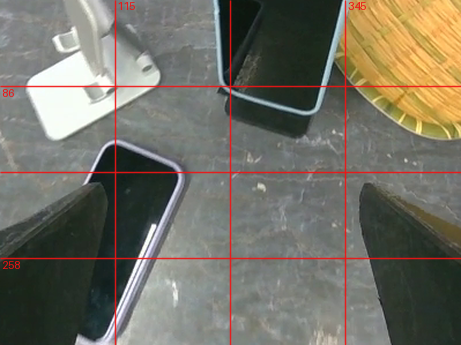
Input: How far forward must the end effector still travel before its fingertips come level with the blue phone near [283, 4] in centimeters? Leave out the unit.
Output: 13.1
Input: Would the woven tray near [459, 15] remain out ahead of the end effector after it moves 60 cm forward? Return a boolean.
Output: False
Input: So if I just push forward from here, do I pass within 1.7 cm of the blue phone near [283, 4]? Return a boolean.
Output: False
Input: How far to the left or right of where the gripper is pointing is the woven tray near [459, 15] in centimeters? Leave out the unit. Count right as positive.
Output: +19.0
